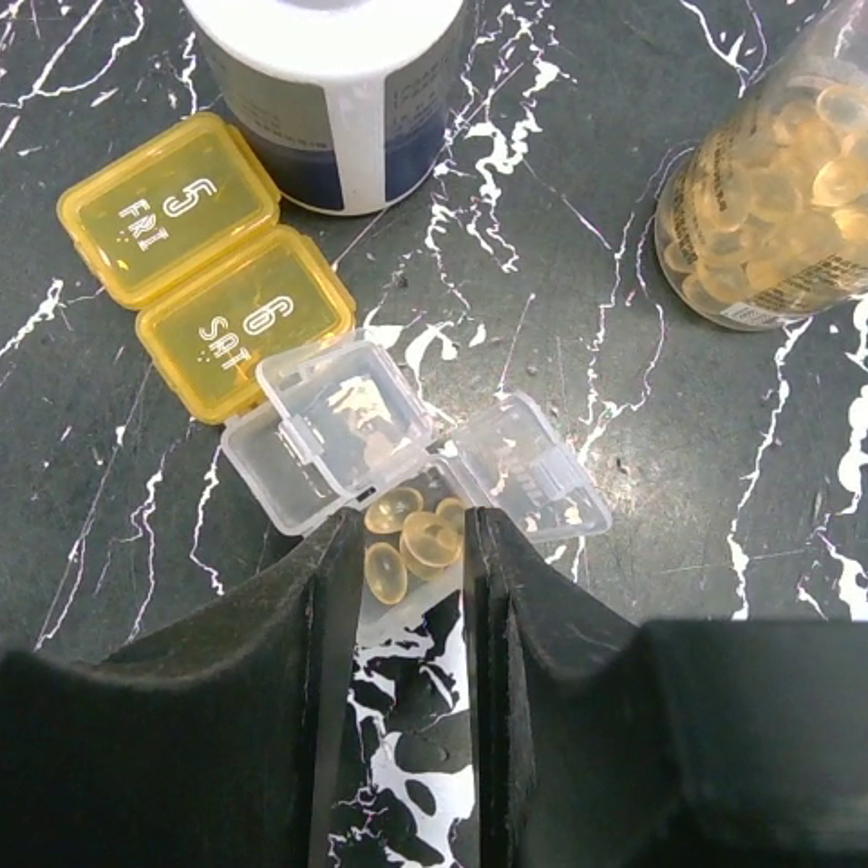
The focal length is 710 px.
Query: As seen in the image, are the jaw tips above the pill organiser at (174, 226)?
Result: No.
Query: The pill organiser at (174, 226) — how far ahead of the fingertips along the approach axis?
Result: 4.7cm.
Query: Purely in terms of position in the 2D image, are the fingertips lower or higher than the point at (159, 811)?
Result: Higher.
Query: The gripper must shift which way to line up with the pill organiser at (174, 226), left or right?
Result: Left.
